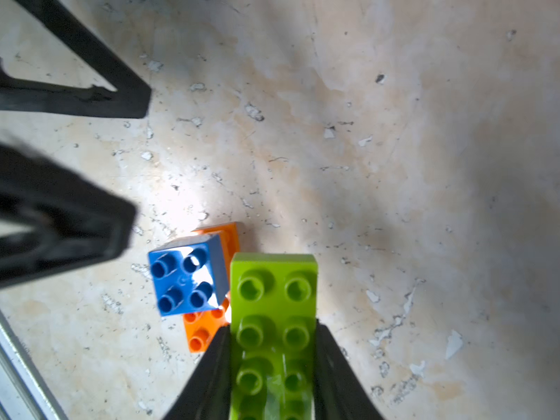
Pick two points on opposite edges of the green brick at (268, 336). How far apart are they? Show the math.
Actual size ~ 2.8 cm
Edge pixels: (231, 336), (314, 336)
Size in the image = 314 - 231 = 83 px
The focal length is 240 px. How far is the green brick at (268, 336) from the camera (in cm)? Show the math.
Distance from the camera = focal length * actual size / size in the image = 240 * 2.8 / 83 = 8.1 cm
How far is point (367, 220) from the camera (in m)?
0.161
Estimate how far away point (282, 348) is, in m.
0.079
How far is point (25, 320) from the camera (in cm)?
19.3
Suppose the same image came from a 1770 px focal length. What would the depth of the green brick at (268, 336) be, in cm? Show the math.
Distance from the camera = focal length * actual size / size in the image = 1770 * 2.8 / 83 = 59.7 cm
